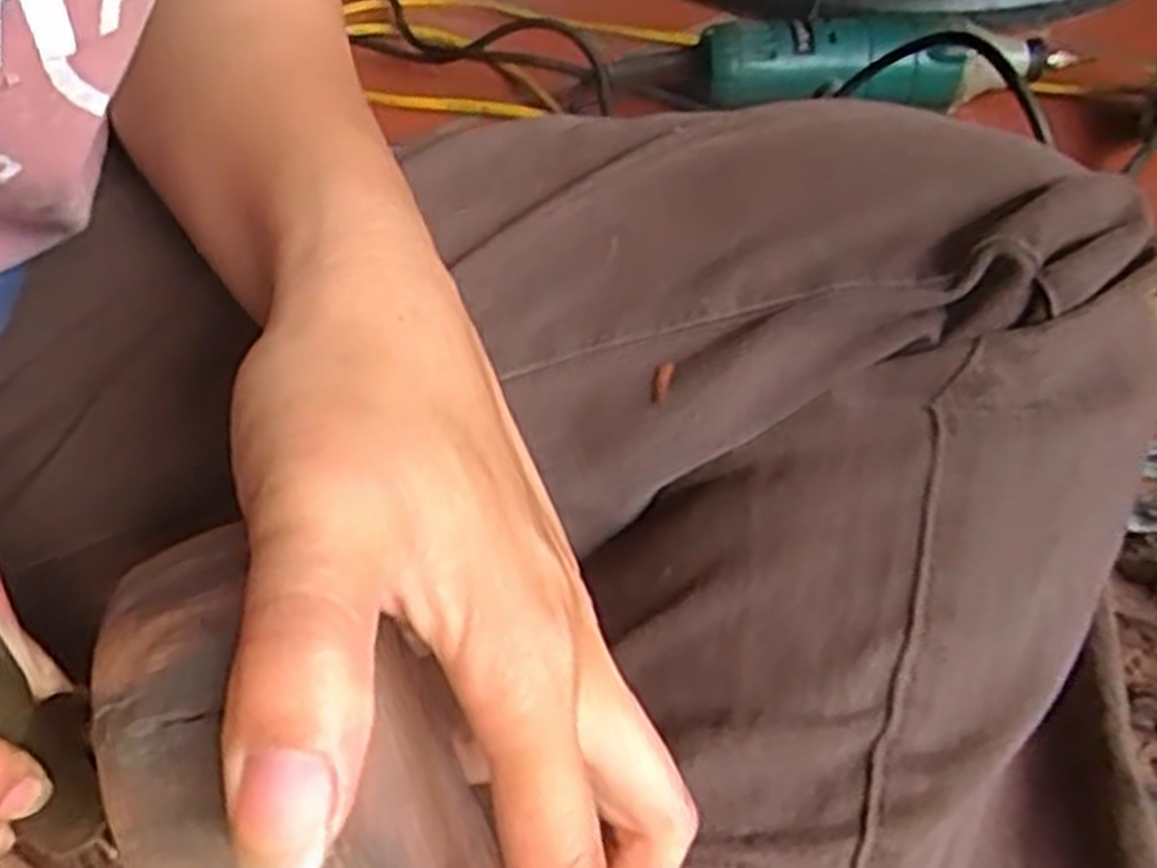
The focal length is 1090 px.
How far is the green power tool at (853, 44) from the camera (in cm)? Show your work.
Edge pixels: (701, 57), (1045, 64)
Physical size across the line of sight ≈ 19.8 cm
Size in the image = √((1045 − 701)² + (64 − 57)²) = 344 px
Distance from the camera = focal length × physical size ÷ size in the image = 1090 × 19.8 ÷ 344 = 62.7 cm
